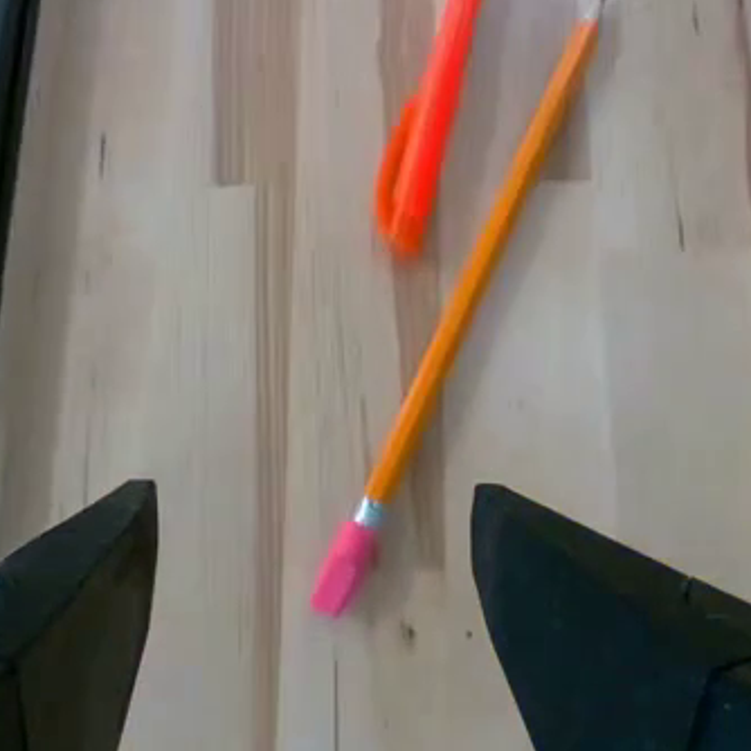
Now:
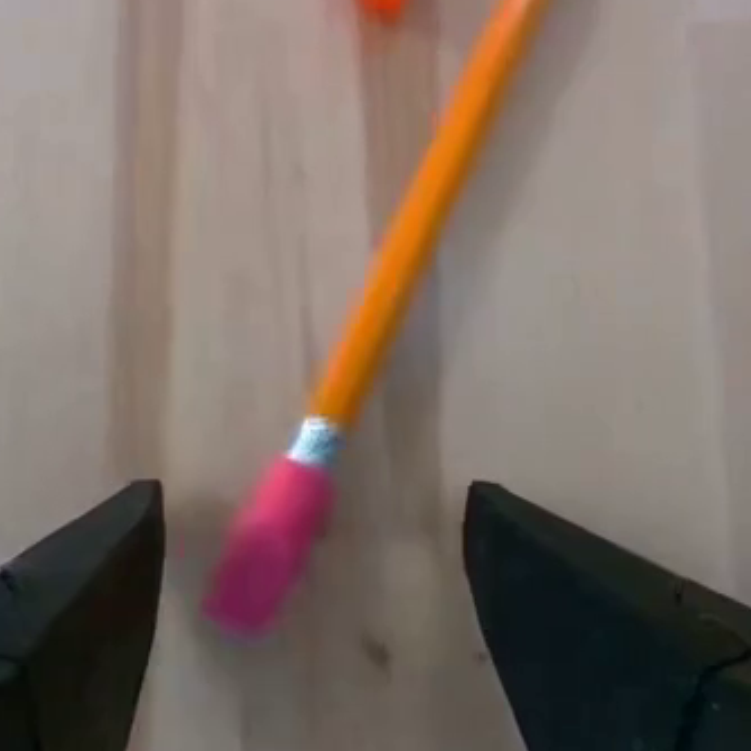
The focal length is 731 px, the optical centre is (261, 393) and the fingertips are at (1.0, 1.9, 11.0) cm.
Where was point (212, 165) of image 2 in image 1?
[310, 355]
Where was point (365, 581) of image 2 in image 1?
[402, 593]
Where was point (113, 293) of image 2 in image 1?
[256, 436]
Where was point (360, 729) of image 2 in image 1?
[399, 676]
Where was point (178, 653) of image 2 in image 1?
[296, 633]
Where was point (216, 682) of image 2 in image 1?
[317, 647]
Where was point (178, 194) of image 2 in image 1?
[291, 373]
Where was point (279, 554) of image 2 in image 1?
[350, 579]
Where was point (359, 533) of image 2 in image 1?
[397, 566]
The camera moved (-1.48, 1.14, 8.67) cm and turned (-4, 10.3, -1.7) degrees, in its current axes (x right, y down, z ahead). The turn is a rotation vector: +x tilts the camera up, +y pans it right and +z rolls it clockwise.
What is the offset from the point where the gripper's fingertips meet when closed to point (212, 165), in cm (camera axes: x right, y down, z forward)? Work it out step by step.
In image 1: (310, 355)
Lens distortion: small
Without the rotation = (310, 355) rotated by (4, -10.3, 1.7) degrees = (180, 303)
Parallax in y = 303 - 165 = 138 px
Pixels from centre = 303 - 393 = -90 px
Depth = (focal length * move down - pixels from centre * move ahead) / parallax = (731 * 1.14 - (-90) * 8.67) / 138 = (833.34 - (-780.3)) / 138 = 1613.64 / 138 = 11.7 cm
Right of the camera = (x - centre x) * depth / focal length = (212 - 261) * 11.7 / 731 = -0.8 cm
Down from the camera = (y - centre y) * depth / focal length = (165 - 393) * 11.7 / 731 = -3.6 cm
Offset = (right, down, depth) - fingertips = (-0.8, -3.6, 11.7) - (1.0, 1.9, 11.0) = (-1.8, -5.5, 0.7) cm
If I closed now, would that point be between the fingertips? no
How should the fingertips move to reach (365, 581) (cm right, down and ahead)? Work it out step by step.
In image 1: (402, 593)
Lens distortion: small
Without the rotation = (402, 593) rotated by (4, -10.3, 1.7) degrees = (263, 538)
Parallax in x = 263 - 365 = -102 px
Pixels from centre = 263 - 261 = 2 px
Depth = (focal length * move right - pixels from centre * move ahead) / parallax = (731 * (-1.48) - 2 * 8.67) / (-102) = (-1081.88 - 17.34) / (-102) = -1099.22 / (-102) = 10.8 cm
Right of the camera = (x - centre x) * depth / focal length = (365 - 261) * 10.8 / 731 = 1.5 cm
Down from the camera = (y - centre y) * depth / focal length = (581 - 393) * 10.8 / 731 = 2.8 cm
Offset = (right, down, depth) - fingertips = (1.5, 2.8, 10.8) - (1.0, 1.9, 11.0) = (0.5, 0.9, -0.2) cm
If I closed now, would that point be between the fingertips? yes
